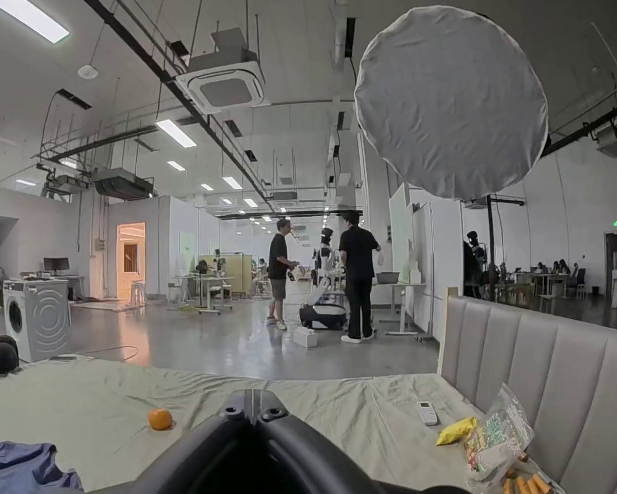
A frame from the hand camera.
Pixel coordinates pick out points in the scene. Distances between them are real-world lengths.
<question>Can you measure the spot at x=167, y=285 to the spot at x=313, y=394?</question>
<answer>approx. 6.84 metres</answer>
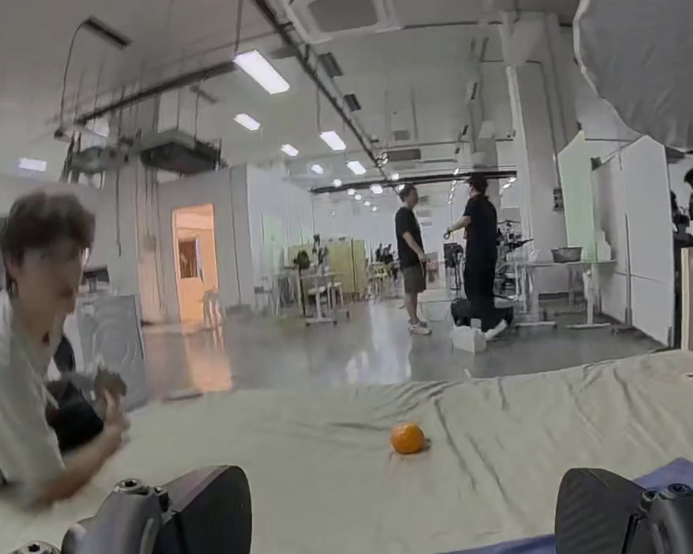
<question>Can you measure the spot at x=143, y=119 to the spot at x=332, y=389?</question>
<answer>approx. 8.19 metres</answer>
